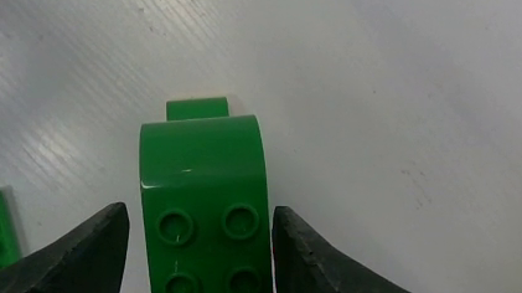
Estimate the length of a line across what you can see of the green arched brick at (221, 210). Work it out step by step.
True span ~ 3.6 cm
Edges: (143, 218), (268, 206)
Apparent span = sqrt((268 - 143)**2 + (218 - 206)**2) = 126 px
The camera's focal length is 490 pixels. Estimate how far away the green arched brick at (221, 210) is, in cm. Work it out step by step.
Distance = focal length * true span / apparent span = 490 * 3.6 / 126 = 14.0 cm
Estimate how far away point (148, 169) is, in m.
0.14
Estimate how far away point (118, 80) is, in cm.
26.3
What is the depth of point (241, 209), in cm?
13.9
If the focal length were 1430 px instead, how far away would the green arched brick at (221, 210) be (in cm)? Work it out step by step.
Distance = focal length * true span / apparent span = 1430 * 3.6 / 126 = 40.9 cm
